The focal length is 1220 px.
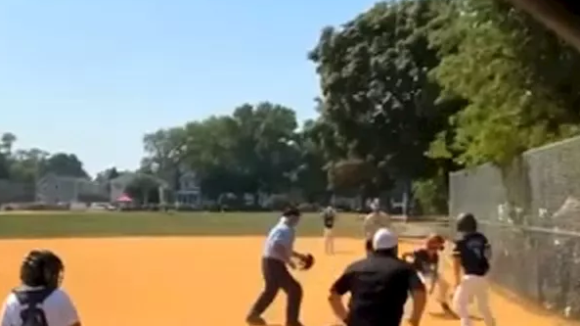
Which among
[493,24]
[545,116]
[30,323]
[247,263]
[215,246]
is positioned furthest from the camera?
[215,246]

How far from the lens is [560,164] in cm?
1436

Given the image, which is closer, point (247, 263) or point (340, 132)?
point (247, 263)

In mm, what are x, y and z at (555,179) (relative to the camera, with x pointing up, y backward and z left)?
(-206, -15001, -3250)

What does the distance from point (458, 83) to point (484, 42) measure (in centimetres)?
310

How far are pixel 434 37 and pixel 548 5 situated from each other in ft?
66.9

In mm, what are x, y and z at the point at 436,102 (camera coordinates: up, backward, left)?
(1762, -35667, -4273)

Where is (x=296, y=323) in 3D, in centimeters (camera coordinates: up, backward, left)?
(-185, -1401, -8)

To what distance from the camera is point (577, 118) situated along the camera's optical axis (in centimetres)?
1731

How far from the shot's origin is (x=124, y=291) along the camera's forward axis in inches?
802

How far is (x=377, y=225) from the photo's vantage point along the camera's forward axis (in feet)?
49.7

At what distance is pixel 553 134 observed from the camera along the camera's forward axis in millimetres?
17529

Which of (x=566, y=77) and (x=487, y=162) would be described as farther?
(x=487, y=162)

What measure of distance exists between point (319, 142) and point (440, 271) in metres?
47.6

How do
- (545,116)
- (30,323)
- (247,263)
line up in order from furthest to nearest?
(247,263) > (545,116) > (30,323)

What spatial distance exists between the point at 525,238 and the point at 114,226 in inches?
1579

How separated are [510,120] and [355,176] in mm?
43099

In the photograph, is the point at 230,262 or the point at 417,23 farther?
the point at 417,23

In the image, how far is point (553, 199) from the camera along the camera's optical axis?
15.2m

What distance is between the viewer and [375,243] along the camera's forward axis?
9.15m

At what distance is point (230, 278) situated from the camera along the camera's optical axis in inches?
909

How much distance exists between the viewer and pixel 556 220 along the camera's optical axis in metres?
15.1

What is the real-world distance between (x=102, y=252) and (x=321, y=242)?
787 centimetres
